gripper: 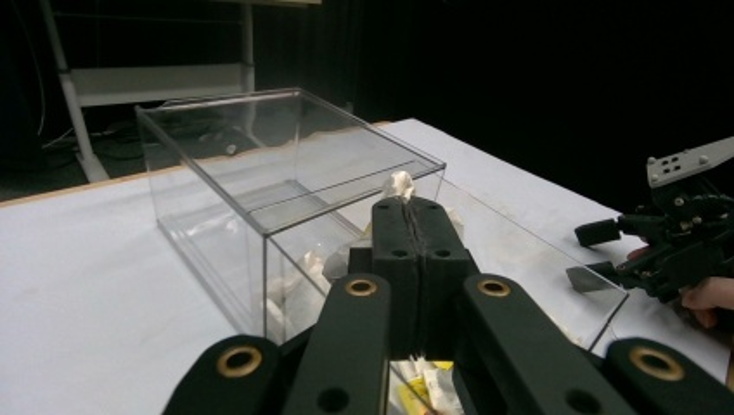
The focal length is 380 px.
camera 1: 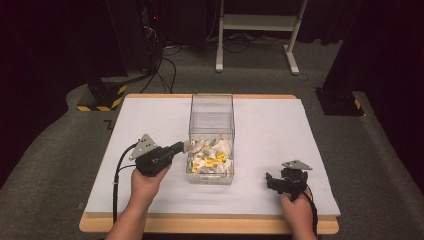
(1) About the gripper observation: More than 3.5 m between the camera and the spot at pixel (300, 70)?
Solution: No
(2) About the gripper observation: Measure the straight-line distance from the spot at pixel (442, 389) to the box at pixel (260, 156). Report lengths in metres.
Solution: 0.286
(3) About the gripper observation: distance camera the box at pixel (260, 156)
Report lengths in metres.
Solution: 0.385
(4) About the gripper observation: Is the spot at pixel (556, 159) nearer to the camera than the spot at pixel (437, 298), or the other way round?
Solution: spot at pixel (437, 298)
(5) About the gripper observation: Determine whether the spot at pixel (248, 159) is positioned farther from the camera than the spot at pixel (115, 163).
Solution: No
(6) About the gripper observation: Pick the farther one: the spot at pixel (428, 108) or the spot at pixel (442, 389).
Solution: spot at pixel (428, 108)
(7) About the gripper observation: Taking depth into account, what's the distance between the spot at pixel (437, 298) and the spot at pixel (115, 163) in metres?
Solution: 1.831
